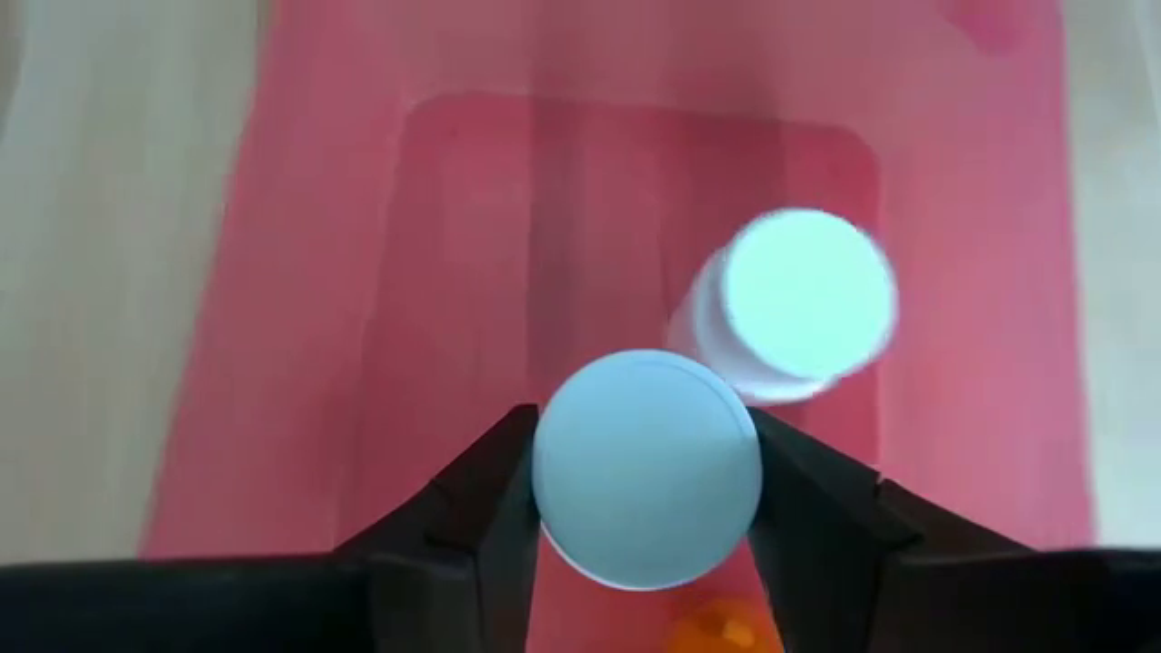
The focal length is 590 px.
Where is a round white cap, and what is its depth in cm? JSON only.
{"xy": [646, 461], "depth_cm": 8.9}
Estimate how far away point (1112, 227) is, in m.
0.206
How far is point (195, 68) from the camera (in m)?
0.207
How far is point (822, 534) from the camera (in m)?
0.071
